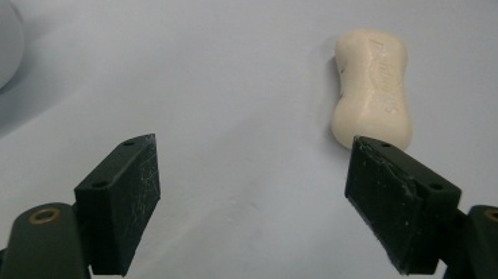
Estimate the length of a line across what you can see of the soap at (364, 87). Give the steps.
Physical span ≈ 3.8 cm
Endpoints: (340, 87), (403, 89)
Apparent span = √((403 - 340)² + (89 - 87)²) = 63 px
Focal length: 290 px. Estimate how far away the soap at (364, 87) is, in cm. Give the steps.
Distance = focal length · physical span / apparent span = 290 · 3.8 / 63 = 17.5 cm
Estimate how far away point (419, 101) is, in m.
0.221
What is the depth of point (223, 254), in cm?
16.9
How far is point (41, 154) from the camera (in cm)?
17.7
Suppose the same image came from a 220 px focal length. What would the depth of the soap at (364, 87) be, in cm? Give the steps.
Distance = focal length · physical span / apparent span = 220 · 3.8 / 63 = 13.3 cm
